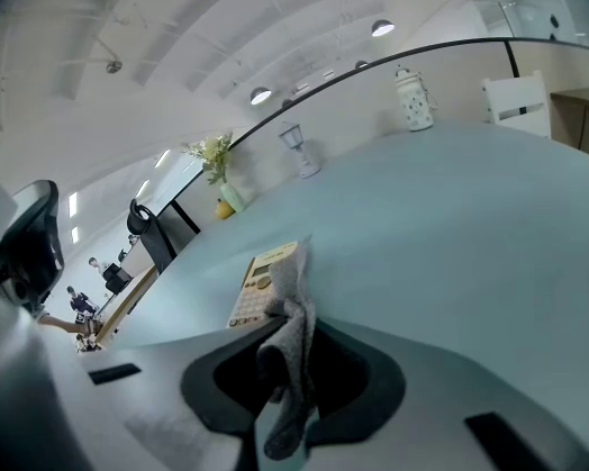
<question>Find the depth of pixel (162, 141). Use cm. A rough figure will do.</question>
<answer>About 245 cm.</answer>
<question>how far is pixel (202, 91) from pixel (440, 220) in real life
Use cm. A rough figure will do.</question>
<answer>About 532 cm.</answer>
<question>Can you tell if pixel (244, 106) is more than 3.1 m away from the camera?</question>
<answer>Yes.</answer>
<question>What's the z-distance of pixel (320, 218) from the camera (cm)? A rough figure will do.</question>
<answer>About 26 cm.</answer>
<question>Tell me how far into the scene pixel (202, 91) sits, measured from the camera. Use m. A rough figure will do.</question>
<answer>About 3.19 m.</answer>
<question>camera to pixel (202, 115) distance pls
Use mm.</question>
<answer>About 3301 mm.</answer>
